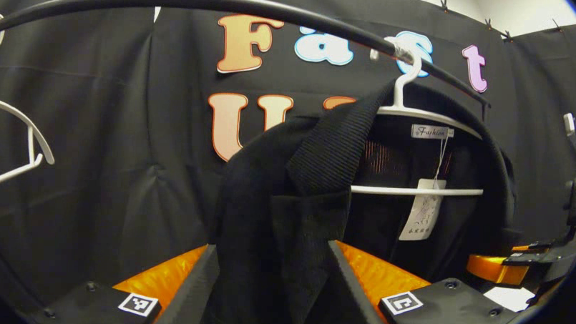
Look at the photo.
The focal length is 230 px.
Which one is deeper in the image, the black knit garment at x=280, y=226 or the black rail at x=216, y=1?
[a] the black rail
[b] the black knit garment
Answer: [b]
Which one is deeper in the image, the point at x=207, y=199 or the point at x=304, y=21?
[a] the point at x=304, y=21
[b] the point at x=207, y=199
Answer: [b]
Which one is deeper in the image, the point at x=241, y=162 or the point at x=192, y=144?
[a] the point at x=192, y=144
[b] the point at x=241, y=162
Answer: [a]
